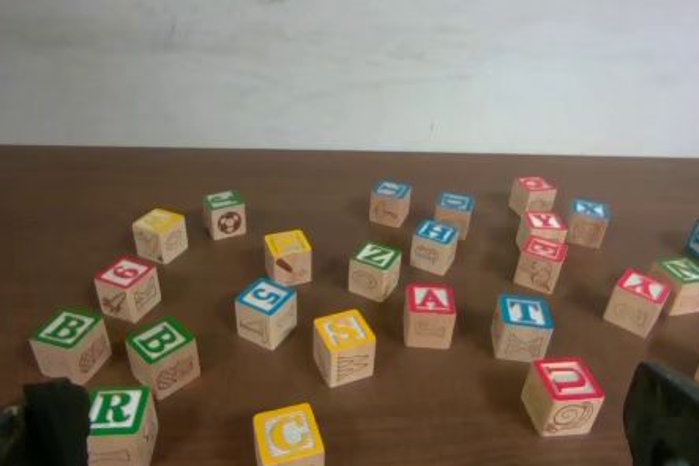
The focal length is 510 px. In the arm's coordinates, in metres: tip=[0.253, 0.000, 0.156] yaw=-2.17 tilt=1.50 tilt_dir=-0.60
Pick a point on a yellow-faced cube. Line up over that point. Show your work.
Yellow-faced cube: pixel (343, 334)
Spot straight below the gripper: below the picture
Offset right in the picture ~ 0.006 m
Offset up in the picture ~ 0.169 m
Picture right, in the arm's axes = (cos(yaw), sin(yaw)) = (cos(-2.17), sin(-2.17)) = (-0.564, -0.826)
Picture up, in the arm's axes = (-sin(yaw), cos(yaw)) = (0.826, -0.564)
Move = offset right * picture right + offset up * picture up = 0.006 * (-0.564, -0.826) + 0.169 * (0.826, -0.564) = (0.136, -0.100) m
New position = tip + move = (0.253, 0.000) + (0.136, -0.100) = (0.389, -0.100) m
Distance to move = sqrt(0.136**2 + (-0.100)**2) = 0.169 m
Lined up already (within 0.02 m)? 0.169 >= 0.02, so no
